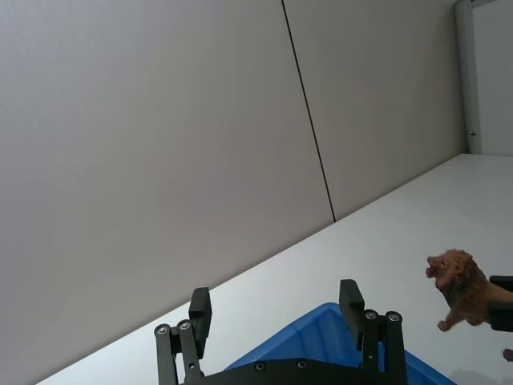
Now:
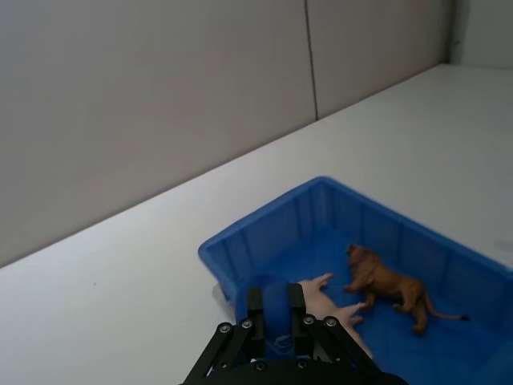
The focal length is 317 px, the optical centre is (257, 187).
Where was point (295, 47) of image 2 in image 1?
[303, 156]
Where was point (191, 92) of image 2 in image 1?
[200, 207]
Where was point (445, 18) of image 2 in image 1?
[455, 113]
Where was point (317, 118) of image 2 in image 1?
[334, 219]
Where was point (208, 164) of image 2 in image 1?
[221, 276]
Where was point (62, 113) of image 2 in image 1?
[74, 238]
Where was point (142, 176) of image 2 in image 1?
[151, 294]
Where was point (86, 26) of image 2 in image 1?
[102, 159]
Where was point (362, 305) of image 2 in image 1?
out of view
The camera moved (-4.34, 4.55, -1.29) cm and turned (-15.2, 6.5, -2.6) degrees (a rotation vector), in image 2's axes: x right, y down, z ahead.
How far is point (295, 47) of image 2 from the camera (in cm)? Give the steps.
Same point in image 1: (303, 156)
Lens distortion: small
Corrected for the turn = (303, 156) rotated by (15.2, -6.5, 2.6) degrees = (272, 69)
Shift in x = 272 - 295 = -23 px
Pixels from centre = 272 - 257 = 15 px
Depth = (focal length × move right - pixels from centre × move ahead) / shift = (317 × (-4.34) - 15 × (-1.29)) / (-23) = (-1375.78 - (-19.35)) / (-23) = -1356.43 / (-23) = 59.0 cm
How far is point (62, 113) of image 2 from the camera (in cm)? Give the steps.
Same point in image 1: (74, 238)
Lens distortion: small
Corrected for the turn = (74, 238) rotated by (15.2, -6.5, 2.6) degrees = (23, 144)
Shift in x = 23 - 62 = -39 px
Pixels from centre = 23 - 257 = -234 px
Depth = (focal length × move right - pixels from centre × move ahead) / shift = (317 × (-4.34) - (-234) × (-1.29)) / (-39) = (-1375.78 - 301.86) / (-39) = -1677.64 / (-39) = 43.0 cm
